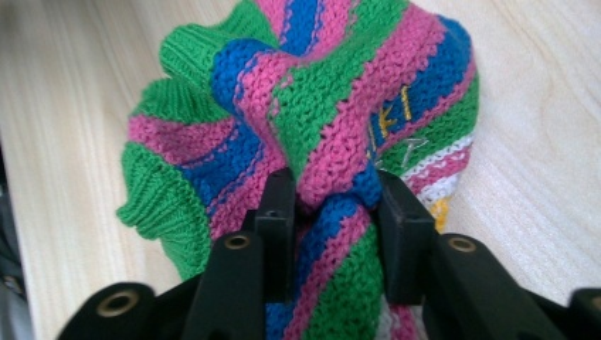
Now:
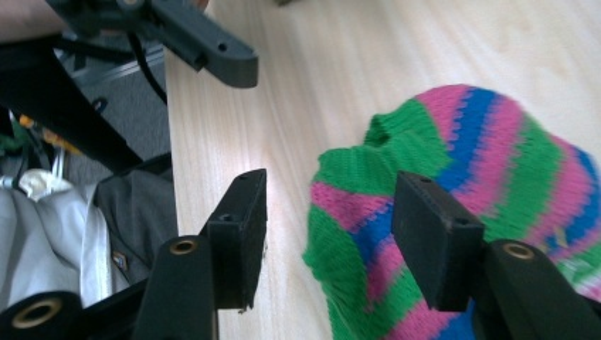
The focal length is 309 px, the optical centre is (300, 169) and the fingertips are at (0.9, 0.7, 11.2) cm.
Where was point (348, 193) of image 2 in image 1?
[182, 125]
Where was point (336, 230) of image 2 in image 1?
[159, 167]
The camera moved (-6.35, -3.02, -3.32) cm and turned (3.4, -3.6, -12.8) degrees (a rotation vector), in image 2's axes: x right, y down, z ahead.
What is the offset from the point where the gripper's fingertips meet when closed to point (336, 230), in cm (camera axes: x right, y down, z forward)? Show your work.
In image 1: (159, 167)
Lens distortion: small
With the camera's turn undone = (159, 167) rotated by (-3.4, 3.6, 12.8) degrees = (184, 157)
Parallax in x = 184 - 336 = -152 px
Pixels from centre = 184 - 300 = -116 px
Depth = (focal length * move right - pixels from centre * move ahead) / parallax = (309 * (-6.35) - (-116) * (-3.32)) / (-152) = (-1962.15 - 385.12) / (-152) = -2347.27 / (-152) = 15.4 cm
Right of the camera = (x - centre x) * depth / focal length = (336 - 300) * 15.4 / 309 = 1.8 cm
Down from the camera = (y - centre y) * depth / focal length = (230 - 169) * 15.4 / 309 = 3.0 cm
From the fingertips = (right, down, depth) - fingertips = (1.8, 3.0, 15.4) - (0.9, 0.7, 11.2) = (0.9, 2.3, 4.2) cm
Between the fingers? no
